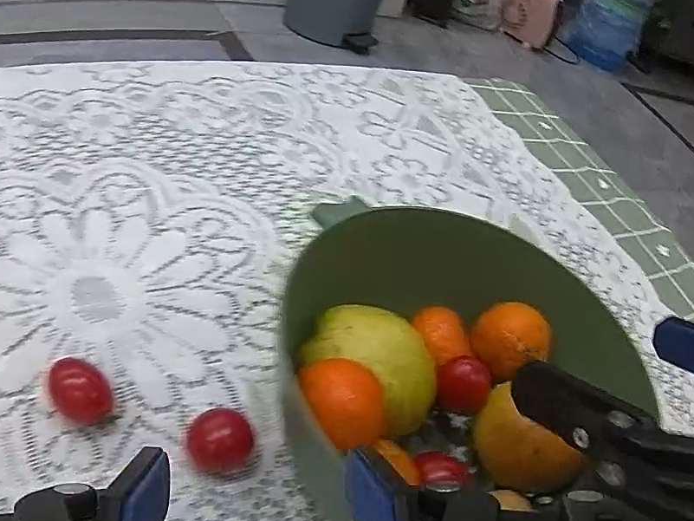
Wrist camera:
If a marble started at the red fruit at <462, 383> and rolled straight toward the left edge of the photo, would it cross the photo's centre line?
A. yes B. no
A
Which way would a fan aimed from the red fruit at <462, 383> at the red cherry tomato at <81, 394> push the air, right or left as seen by the camera?
A. left B. right
A
Nudging the red cherry tomato at <81, 394> so it sits nearer the image's vertical centre line means moving it which way, left or right?
A. right B. left
A
